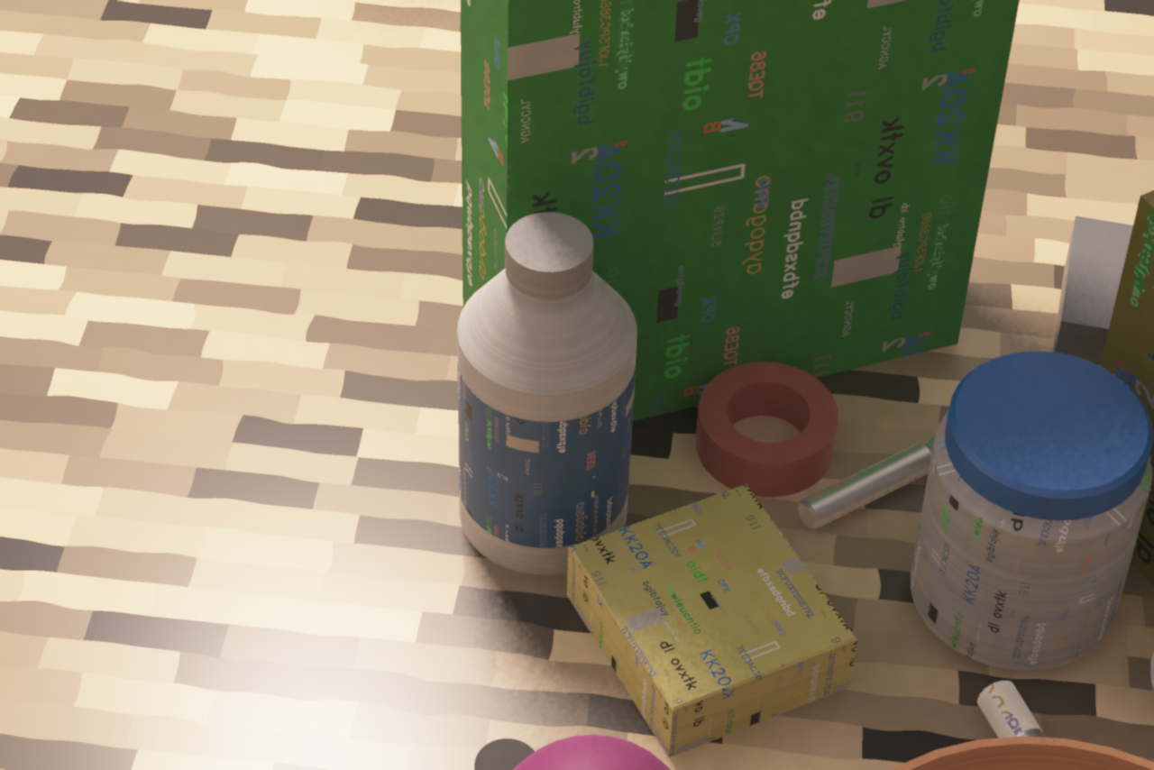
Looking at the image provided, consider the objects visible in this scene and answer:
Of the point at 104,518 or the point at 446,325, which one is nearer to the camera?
the point at 104,518

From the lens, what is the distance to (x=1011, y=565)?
2.975ft

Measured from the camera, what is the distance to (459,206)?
111.8 centimetres

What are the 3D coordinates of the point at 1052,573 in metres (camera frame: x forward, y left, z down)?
(0.907, -0.163, 0.065)

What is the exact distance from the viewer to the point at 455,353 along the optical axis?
1057 millimetres

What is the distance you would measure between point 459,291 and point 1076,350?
0.249m

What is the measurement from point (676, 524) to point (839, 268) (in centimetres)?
12.6

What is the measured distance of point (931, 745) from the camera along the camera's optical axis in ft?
3.046

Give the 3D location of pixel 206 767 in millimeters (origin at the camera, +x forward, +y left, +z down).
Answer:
(914, 128, 132)

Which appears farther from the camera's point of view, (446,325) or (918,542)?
(446,325)

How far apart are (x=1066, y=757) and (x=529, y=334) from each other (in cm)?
22.8

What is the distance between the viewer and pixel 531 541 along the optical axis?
96.5cm

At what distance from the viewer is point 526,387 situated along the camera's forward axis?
2.985ft

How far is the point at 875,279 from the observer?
3.354ft

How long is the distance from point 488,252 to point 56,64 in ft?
0.986

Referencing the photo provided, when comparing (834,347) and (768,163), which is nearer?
(768,163)

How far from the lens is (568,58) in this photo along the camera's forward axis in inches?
35.07
